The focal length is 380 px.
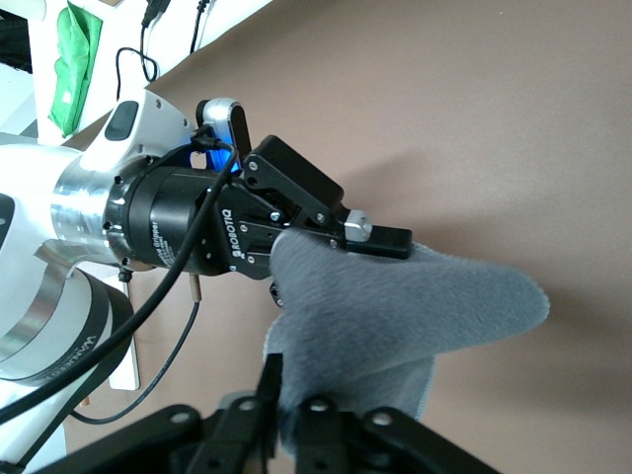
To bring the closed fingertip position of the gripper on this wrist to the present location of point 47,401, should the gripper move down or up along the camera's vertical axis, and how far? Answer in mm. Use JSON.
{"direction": "down", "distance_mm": 78}

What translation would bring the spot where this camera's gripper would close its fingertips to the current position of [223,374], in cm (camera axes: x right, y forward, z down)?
(-14.9, 47.7, 17.0)

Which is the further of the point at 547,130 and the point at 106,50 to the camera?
the point at 106,50

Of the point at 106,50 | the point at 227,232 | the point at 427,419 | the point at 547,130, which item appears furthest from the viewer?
the point at 106,50

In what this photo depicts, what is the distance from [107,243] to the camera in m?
0.280

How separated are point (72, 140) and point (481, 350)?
3.364 ft

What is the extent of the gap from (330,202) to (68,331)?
0.272 m

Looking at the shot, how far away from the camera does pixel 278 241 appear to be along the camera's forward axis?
0.614 ft

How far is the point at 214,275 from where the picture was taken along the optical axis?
0.892ft

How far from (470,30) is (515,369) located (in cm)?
35.7

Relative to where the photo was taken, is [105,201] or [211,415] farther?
[105,201]

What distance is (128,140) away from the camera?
0.271m

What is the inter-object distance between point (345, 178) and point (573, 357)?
313 millimetres

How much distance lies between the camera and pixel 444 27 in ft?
1.370

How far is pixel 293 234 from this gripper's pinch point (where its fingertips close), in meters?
0.067

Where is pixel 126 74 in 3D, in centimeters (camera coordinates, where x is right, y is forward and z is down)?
(-40.4, 79.8, -34.6)

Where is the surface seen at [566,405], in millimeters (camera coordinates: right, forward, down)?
(235, 359, 158)

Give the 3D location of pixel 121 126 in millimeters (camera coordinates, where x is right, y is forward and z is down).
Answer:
(-143, 276, -81)

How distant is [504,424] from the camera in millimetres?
391

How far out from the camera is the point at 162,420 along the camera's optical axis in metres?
0.108

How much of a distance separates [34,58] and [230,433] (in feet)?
4.536

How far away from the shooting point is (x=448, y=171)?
419 mm

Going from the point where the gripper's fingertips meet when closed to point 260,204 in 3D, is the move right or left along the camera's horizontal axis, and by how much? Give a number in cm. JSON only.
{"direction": "left", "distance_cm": 2.5}

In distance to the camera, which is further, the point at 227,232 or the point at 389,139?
the point at 389,139

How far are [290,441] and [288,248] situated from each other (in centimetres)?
8.5

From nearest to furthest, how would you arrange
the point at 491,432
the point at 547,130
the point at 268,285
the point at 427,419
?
the point at 547,130 → the point at 491,432 → the point at 427,419 → the point at 268,285

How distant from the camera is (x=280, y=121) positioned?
0.558 meters
